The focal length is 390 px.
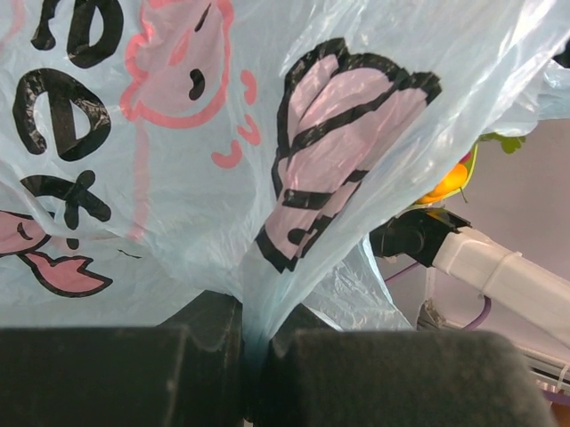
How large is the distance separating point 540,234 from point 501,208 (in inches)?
2.90

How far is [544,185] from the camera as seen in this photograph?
67.9 centimetres

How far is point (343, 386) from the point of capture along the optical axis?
3.1 cm

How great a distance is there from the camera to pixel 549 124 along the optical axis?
66.2 cm

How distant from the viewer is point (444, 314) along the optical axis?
32.93 inches

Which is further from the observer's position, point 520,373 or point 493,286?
point 493,286

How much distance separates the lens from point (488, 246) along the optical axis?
0.469 metres

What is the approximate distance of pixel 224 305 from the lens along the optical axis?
9.1cm

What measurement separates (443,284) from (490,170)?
0.253m

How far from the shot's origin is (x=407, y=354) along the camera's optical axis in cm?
3.3

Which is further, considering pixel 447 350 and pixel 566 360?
pixel 566 360

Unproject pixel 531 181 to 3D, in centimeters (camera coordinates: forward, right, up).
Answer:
(69.2, 42.3, 5.6)

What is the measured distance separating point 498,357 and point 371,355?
1.1cm

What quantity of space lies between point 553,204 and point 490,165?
11.9cm

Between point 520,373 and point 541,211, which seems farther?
point 541,211

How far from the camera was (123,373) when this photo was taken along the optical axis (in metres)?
0.030

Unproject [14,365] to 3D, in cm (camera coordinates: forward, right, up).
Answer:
(3.0, -2.2, -1.3)
